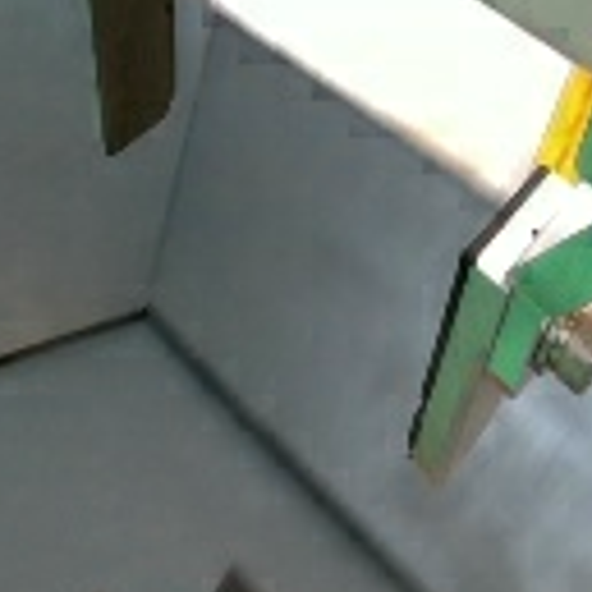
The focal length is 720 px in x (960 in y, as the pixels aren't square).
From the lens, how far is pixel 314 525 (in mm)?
467

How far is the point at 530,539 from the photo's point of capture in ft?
1.450

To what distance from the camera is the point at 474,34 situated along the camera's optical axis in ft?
2.022

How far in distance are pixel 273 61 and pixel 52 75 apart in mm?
188

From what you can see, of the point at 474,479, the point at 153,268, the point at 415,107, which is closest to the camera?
the point at 474,479

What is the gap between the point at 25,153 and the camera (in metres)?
0.497

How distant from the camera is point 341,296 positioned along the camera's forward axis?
0.530m

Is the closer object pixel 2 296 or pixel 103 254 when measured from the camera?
pixel 2 296

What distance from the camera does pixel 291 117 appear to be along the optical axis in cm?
60.0

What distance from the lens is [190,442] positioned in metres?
0.483

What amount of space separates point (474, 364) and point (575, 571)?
0.363 metres

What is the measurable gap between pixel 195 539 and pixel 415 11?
1.318 ft

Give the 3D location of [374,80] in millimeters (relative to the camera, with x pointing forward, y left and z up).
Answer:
(671, -68, 143)

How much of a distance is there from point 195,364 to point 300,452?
4.04 inches

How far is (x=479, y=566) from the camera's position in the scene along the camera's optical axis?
0.441 m

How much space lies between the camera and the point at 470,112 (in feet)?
2.046

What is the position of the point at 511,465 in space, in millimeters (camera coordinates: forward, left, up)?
(461, -135, -81)

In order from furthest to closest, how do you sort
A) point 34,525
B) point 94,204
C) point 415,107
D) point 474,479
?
1. point 415,107
2. point 94,204
3. point 474,479
4. point 34,525

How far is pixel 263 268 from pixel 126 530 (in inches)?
7.91

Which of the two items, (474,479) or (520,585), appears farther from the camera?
(474,479)

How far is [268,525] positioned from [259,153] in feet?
0.789

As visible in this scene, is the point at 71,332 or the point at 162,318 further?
the point at 162,318

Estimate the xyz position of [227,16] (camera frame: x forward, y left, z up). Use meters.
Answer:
(0.657, 0.062, 0.185)
